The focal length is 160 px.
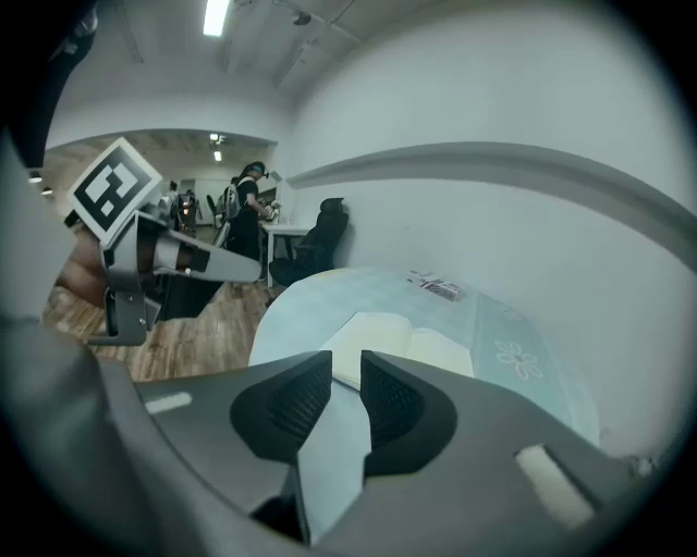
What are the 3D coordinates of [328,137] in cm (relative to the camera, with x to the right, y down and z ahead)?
(-21.9, -142.2, 141.9)

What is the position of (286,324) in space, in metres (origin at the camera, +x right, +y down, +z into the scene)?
(-0.136, 0.111, 0.338)

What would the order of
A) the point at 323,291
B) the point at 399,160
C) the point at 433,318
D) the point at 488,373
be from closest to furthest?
the point at 488,373
the point at 433,318
the point at 323,291
the point at 399,160

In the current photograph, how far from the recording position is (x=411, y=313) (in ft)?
1.482

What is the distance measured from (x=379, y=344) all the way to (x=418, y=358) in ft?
0.266

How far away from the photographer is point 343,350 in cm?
28.6

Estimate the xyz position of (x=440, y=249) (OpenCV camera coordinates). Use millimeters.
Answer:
(550, -147, 915)

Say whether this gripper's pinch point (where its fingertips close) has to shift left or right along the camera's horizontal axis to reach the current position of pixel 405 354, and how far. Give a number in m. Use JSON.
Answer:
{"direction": "right", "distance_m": 0.116}

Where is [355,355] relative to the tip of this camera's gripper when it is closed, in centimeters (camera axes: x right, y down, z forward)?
(1.8, 9.3, 17.1)

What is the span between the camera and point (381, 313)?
0.406 m

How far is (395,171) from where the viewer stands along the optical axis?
1083 millimetres

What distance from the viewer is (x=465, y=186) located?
0.747 m

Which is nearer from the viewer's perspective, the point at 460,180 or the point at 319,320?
the point at 319,320

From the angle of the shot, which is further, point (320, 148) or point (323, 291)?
point (320, 148)

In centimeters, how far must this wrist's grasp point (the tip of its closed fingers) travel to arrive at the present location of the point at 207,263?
12.9

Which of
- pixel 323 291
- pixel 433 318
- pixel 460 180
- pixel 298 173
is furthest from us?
pixel 298 173

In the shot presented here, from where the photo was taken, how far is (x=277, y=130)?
205.8 centimetres

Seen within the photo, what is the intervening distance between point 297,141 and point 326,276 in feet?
8.117

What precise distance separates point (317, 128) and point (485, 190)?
1.920 m

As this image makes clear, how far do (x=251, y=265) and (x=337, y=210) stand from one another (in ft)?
4.796

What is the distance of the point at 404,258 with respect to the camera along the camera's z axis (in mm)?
1119

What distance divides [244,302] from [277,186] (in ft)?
7.136

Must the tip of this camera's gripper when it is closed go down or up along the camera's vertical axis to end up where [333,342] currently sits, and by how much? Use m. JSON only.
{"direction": "down", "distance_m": 0.081}

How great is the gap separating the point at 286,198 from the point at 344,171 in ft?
4.995

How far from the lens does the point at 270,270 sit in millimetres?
1471

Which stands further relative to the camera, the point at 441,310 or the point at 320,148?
the point at 320,148

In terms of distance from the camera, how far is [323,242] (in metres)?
1.430
